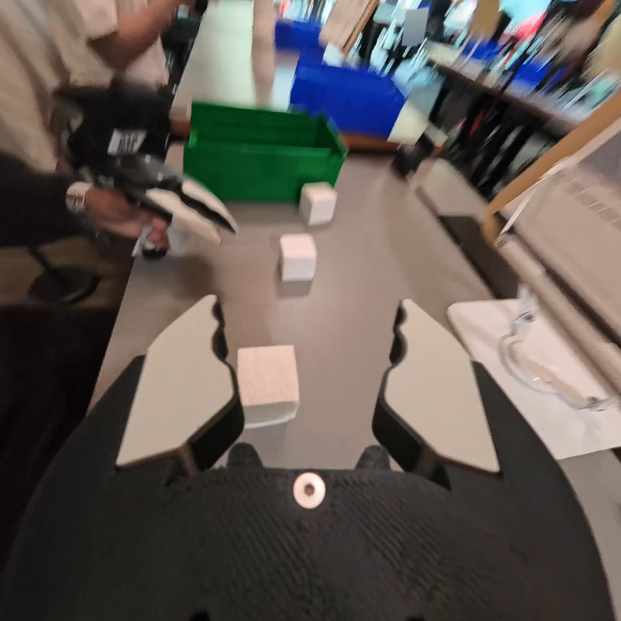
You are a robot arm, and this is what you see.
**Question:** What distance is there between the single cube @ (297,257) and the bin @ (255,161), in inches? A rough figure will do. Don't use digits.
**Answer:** eight inches

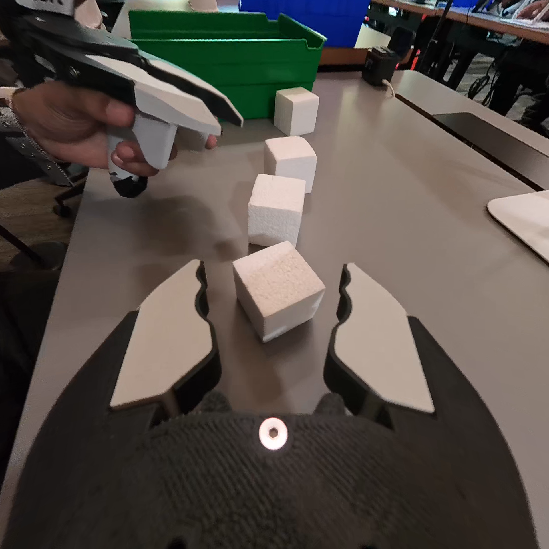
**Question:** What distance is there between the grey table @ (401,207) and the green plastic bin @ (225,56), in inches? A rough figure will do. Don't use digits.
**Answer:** twelve inches

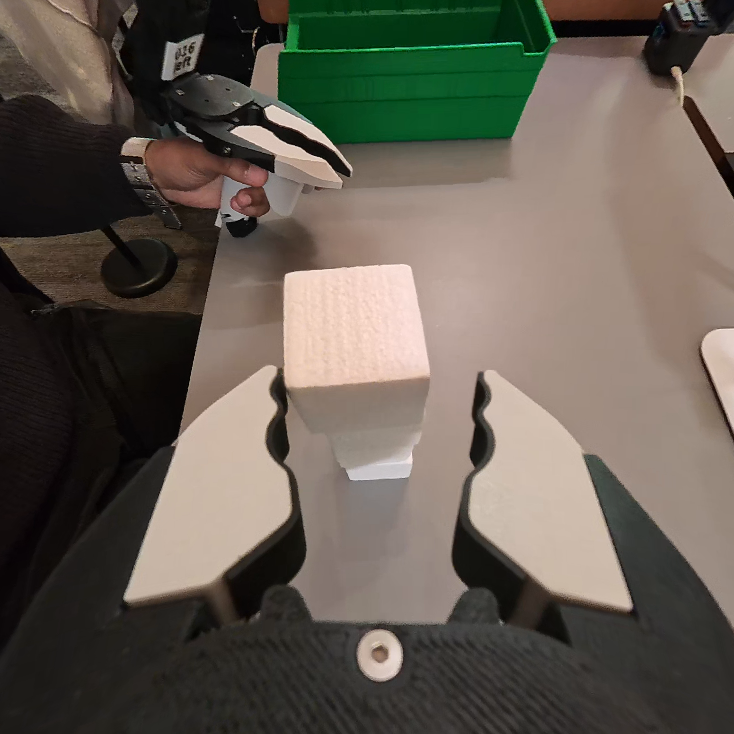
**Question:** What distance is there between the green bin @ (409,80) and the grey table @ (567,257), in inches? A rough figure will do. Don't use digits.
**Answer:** ten inches

